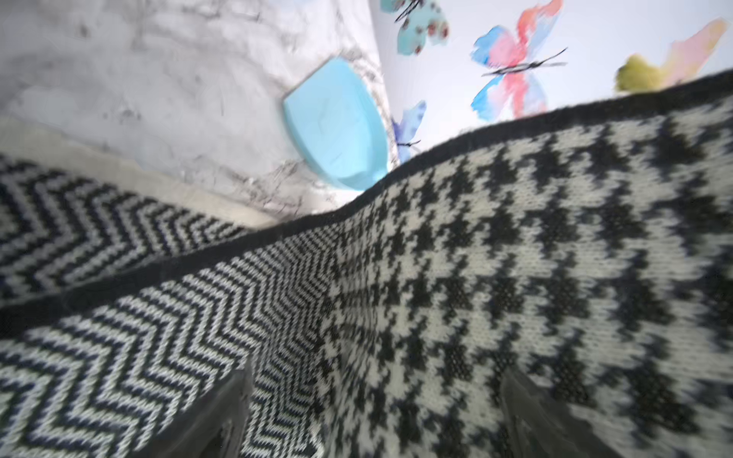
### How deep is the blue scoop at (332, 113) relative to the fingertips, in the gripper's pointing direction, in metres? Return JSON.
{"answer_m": 0.27}

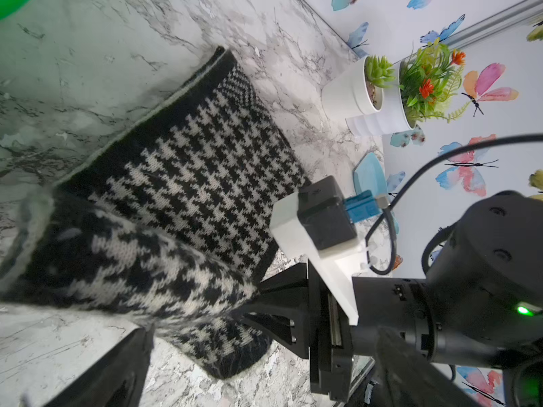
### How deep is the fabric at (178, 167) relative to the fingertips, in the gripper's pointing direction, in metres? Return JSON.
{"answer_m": 0.16}

